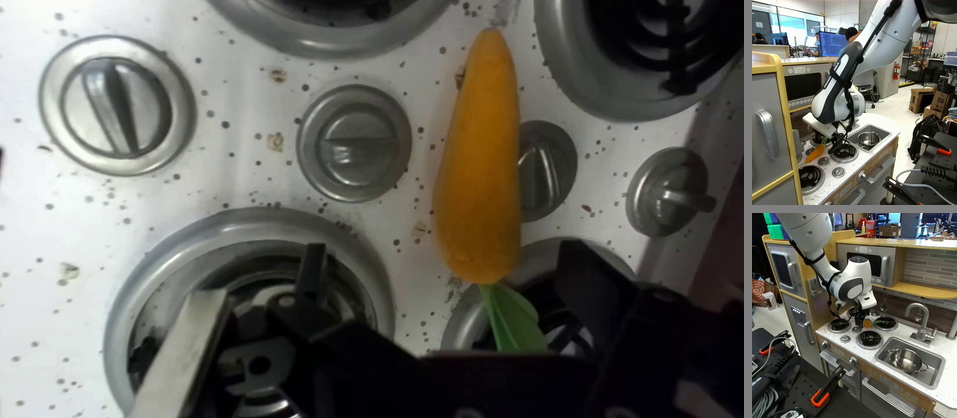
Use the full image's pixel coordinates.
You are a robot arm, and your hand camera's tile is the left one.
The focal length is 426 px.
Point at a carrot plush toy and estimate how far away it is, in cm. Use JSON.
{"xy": [482, 162], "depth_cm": 20.2}
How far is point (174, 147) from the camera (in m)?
0.185
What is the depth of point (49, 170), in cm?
17.7
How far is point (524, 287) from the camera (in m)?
0.243
